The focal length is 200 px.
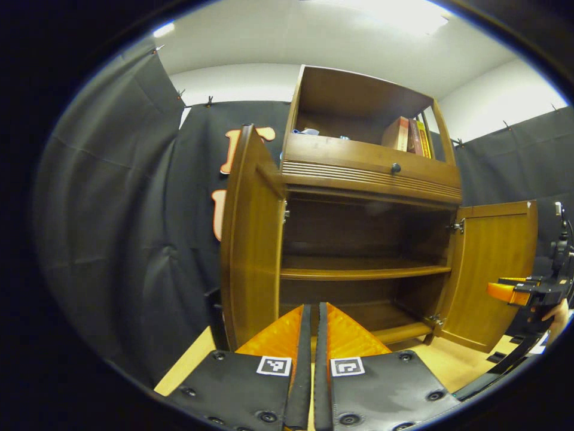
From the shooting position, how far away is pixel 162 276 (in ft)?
2.49

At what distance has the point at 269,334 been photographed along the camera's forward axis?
0.292 feet

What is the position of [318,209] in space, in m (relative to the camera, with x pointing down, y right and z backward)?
(-0.025, 0.122, -0.737)

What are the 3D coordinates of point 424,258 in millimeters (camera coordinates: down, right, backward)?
(182, 495, -547)

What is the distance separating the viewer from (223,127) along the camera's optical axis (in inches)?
37.77

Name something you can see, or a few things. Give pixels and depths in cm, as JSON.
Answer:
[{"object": "shoe cabinet", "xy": [352, 239], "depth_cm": 72.9}]

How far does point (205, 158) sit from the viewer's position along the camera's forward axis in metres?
0.94

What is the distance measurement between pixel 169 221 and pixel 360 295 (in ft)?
3.26

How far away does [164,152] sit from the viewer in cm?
81.6

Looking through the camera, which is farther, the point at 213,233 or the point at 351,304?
the point at 213,233

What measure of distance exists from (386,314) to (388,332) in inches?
6.27

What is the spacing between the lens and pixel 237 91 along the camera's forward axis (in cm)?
111.3

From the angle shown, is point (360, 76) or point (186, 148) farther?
point (186, 148)

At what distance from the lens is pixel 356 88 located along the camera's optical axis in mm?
595

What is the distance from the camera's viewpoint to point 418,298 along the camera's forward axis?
1.773ft

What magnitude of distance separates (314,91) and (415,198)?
2.147ft

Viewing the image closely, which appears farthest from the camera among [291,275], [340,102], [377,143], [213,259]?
[213,259]

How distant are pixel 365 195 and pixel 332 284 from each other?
1.650ft
